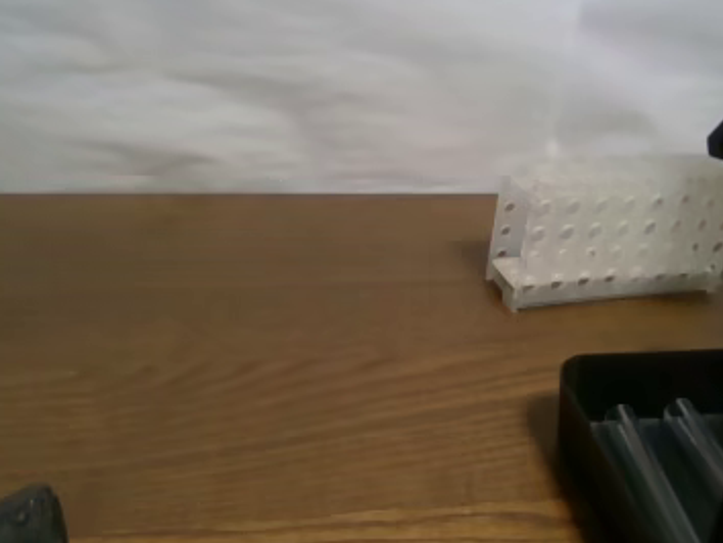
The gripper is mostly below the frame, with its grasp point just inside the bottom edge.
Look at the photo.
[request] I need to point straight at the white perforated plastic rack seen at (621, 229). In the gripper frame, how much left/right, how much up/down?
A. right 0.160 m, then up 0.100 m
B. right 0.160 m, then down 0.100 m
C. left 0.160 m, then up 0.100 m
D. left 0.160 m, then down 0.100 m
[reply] B
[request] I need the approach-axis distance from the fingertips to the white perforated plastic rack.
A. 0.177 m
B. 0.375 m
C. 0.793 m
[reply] B
